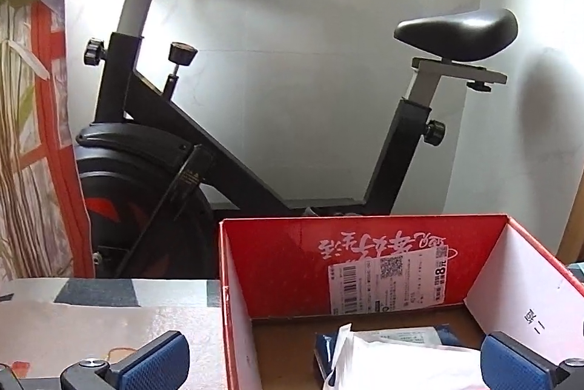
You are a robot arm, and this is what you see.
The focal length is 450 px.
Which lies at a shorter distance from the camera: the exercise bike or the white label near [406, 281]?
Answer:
The white label
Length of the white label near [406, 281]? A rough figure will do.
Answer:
5in
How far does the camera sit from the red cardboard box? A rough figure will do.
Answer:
18in
